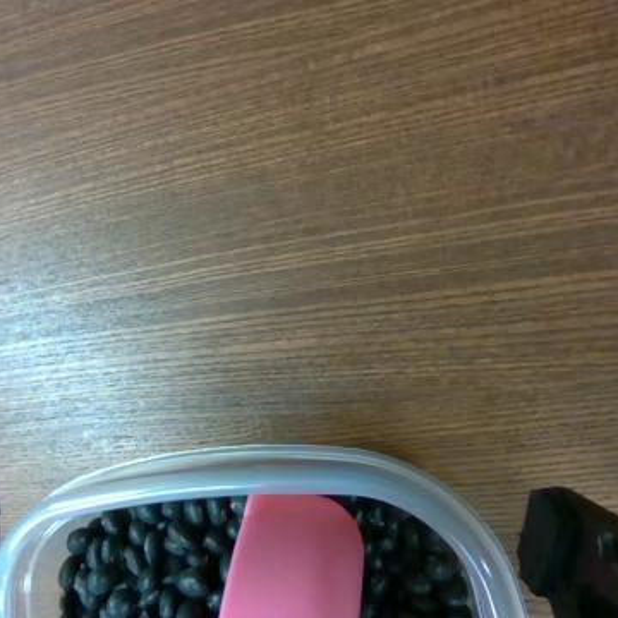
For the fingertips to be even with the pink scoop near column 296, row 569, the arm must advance 33 millimeters.
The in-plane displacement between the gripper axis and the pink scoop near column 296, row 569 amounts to 7 millimeters right and 52 millimeters down.
